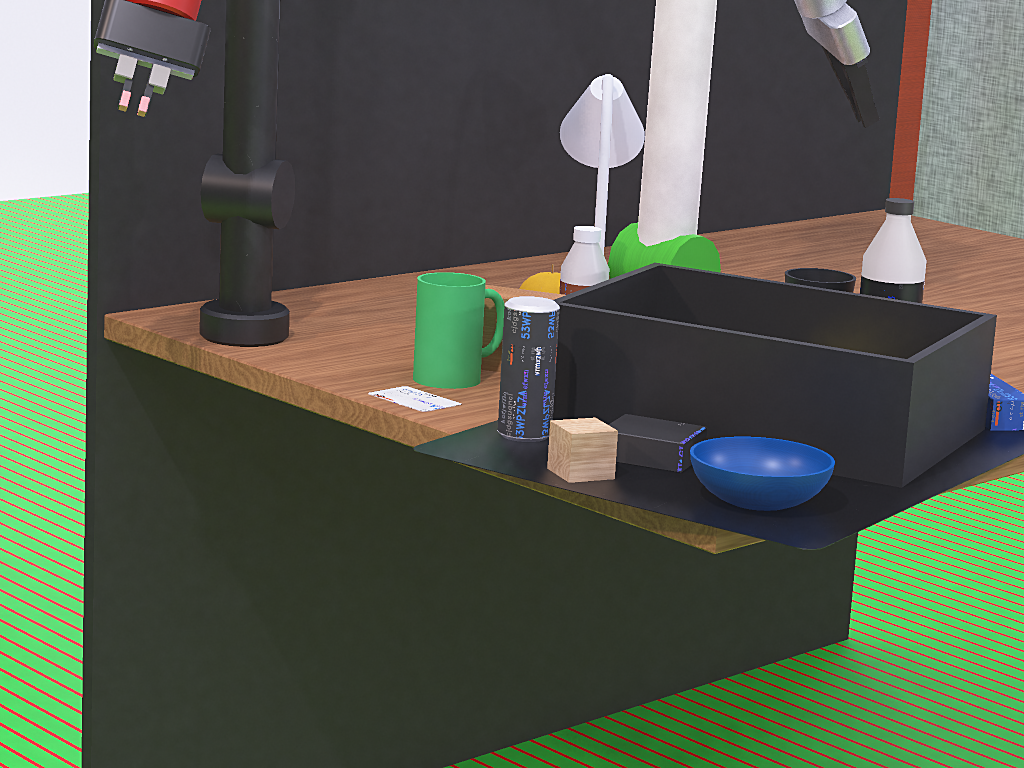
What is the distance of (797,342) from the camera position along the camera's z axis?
92.33 inches

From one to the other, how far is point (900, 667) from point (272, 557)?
120.8 centimetres

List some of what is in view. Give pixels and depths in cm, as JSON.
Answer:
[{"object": "card", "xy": [414, 399], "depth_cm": 253.5}, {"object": "cube", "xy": [582, 450], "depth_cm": 227.2}]

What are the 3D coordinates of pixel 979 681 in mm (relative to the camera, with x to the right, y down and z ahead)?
(718, 457, 3821)

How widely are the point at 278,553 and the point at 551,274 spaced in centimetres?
54.9

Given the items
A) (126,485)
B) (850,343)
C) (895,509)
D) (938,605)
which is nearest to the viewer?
(895,509)

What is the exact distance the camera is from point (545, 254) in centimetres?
330.7

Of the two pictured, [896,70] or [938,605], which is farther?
[938,605]

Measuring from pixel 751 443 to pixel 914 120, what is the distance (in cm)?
358.9

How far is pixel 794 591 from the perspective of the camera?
12.626 feet

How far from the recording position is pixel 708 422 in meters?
2.399

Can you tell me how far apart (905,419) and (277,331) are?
0.758 meters

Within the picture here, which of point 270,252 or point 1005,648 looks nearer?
point 270,252

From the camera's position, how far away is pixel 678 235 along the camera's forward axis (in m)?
2.716

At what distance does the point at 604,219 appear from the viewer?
117.14 inches

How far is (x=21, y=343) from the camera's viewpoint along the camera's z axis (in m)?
5.574

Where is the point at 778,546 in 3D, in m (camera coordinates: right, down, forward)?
(0.407, 0.248, 3.796)

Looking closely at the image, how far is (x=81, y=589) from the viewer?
400.6 centimetres
